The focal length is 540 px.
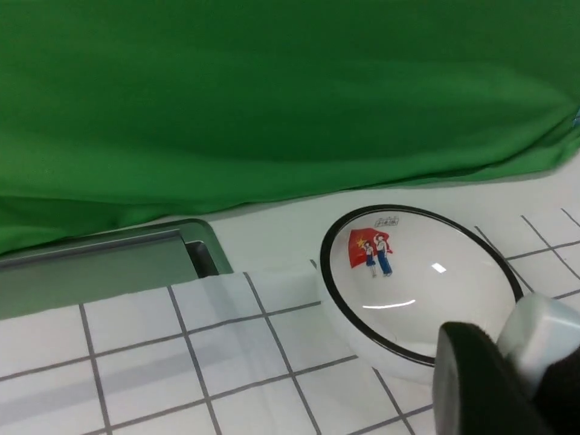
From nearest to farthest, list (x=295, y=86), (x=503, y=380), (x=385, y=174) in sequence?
(x=503, y=380) < (x=295, y=86) < (x=385, y=174)

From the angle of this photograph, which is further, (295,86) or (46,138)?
(295,86)

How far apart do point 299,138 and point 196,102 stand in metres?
0.08

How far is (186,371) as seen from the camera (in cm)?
29.7

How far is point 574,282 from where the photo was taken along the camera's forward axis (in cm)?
40.9

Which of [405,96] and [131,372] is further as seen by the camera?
[405,96]

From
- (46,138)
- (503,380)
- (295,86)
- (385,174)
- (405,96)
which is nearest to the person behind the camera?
(503,380)

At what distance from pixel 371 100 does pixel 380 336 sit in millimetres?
154

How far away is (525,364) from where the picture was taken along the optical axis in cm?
10.7

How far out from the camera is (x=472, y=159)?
0.46 metres

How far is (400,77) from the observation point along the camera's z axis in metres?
0.35

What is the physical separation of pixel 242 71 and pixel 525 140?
0.983ft

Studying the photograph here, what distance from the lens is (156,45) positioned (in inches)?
10.20

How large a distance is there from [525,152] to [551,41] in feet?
0.39

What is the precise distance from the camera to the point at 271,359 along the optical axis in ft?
1.03

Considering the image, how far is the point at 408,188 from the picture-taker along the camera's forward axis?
458 mm

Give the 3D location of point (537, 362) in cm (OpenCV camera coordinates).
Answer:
(4.8, 2.8, 10.5)

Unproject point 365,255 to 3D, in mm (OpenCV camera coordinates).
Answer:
(46, 23, 331)

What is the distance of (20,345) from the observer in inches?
11.49

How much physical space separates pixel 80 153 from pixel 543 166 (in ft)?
1.36

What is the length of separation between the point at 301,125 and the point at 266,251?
0.09m

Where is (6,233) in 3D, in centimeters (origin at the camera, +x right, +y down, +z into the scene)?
(-15.7, 0.9, 30.5)

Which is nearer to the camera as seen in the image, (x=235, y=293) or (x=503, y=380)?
(x=503, y=380)
